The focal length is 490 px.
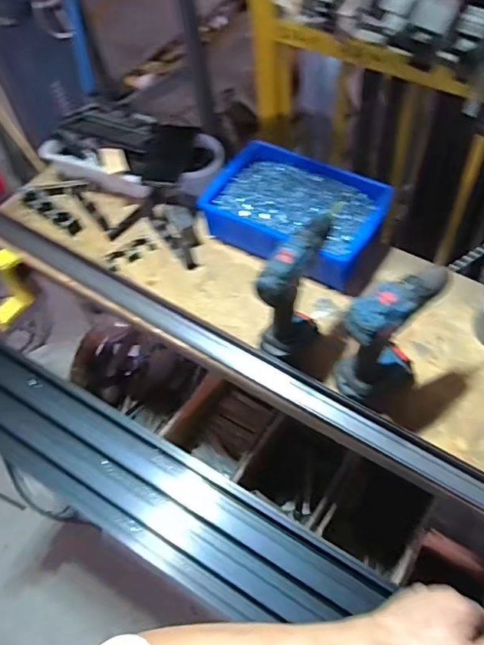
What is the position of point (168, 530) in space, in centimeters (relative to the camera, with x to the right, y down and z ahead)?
(-9.8, 28.3, 67.1)

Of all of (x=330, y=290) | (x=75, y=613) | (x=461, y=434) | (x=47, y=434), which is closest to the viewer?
(x=461, y=434)

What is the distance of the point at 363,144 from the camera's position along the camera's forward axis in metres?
1.075

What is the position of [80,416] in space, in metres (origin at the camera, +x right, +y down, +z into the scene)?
(-0.239, 0.144, 0.771)

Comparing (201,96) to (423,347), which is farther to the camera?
(201,96)

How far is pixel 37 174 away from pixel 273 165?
51.4 cm

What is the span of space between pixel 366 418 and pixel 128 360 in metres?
0.896

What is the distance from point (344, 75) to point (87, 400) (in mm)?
763

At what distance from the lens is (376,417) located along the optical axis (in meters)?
0.712

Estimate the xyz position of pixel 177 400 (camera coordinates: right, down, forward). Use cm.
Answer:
(-16.8, 21.4, 135.0)

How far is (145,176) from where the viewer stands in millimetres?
936

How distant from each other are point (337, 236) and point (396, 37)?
322mm

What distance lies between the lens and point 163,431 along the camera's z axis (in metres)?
1.178

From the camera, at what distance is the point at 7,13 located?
1458 millimetres

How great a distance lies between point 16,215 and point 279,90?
0.574 m

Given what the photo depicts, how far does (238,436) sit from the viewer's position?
1372 mm

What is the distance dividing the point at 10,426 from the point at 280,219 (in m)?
0.550

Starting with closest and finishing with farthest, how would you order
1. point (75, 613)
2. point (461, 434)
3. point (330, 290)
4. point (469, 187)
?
point (461, 434) → point (330, 290) → point (469, 187) → point (75, 613)

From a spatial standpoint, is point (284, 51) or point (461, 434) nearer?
point (461, 434)

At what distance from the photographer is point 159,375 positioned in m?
1.505

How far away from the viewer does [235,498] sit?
68.4 cm

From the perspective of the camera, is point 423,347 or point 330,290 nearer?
point 423,347

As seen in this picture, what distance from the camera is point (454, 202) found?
3.235ft
